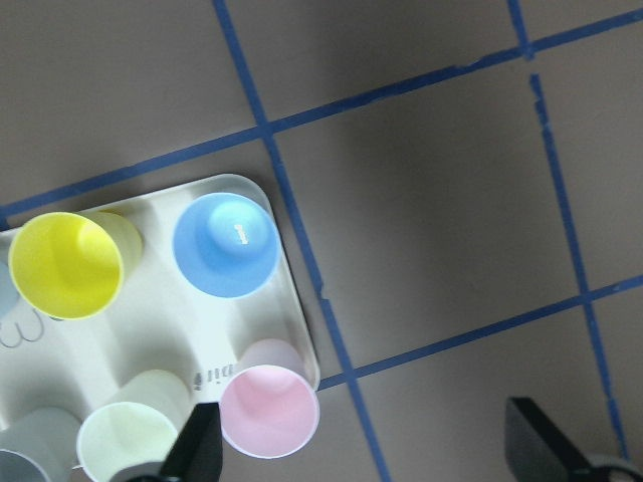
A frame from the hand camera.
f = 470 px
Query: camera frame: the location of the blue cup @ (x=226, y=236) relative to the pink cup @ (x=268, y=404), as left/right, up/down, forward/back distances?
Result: left by 35 millimeters / up by 139 millimeters / back by 3 millimeters
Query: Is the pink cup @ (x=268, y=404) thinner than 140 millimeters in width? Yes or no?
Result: yes
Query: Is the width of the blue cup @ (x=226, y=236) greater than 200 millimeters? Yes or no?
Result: no
